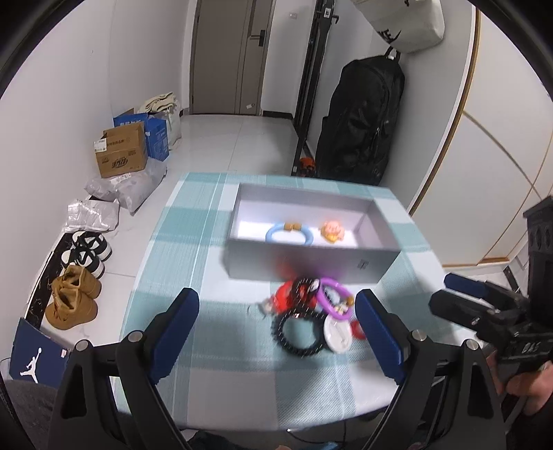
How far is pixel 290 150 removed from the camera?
5.184 feet

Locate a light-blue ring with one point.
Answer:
[289,234]

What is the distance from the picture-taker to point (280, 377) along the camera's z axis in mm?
157

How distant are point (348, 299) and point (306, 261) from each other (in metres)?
0.063

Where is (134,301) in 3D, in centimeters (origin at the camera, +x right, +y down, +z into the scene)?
(-14.9, 6.9, 18.2)

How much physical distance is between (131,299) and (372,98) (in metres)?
0.601

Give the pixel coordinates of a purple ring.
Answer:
(336, 296)

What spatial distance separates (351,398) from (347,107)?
61.0 centimetres

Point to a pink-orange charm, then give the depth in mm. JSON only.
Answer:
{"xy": [332, 232], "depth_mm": 279}

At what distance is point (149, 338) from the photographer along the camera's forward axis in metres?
0.064

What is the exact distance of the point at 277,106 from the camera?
2.171m

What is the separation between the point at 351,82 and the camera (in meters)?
0.446

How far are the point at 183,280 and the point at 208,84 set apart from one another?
8.327 feet

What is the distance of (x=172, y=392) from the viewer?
129 mm

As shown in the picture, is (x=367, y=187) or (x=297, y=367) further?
(x=367, y=187)

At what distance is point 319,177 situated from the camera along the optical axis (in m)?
0.695

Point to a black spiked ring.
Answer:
(298, 334)

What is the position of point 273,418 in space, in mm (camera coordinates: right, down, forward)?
(-2, 150, 128)

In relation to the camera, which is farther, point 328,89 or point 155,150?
point 155,150

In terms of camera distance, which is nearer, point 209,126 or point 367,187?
point 367,187

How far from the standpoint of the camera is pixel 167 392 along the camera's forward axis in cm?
12.8

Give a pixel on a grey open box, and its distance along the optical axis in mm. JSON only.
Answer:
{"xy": [297, 258], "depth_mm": 202}

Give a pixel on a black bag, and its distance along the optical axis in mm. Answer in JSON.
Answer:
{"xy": [359, 125], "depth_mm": 464}
